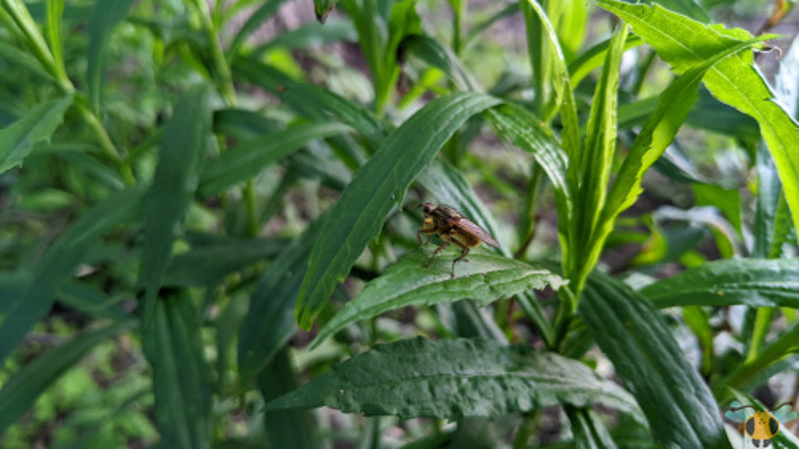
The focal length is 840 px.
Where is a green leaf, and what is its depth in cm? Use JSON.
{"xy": [453, 382], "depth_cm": 10.4}
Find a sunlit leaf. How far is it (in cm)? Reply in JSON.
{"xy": [440, 283], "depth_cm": 9.3}
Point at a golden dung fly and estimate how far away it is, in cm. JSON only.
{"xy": [451, 230], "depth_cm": 10.3}
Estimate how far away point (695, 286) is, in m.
0.110
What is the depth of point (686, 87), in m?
0.098
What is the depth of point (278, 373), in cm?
14.1
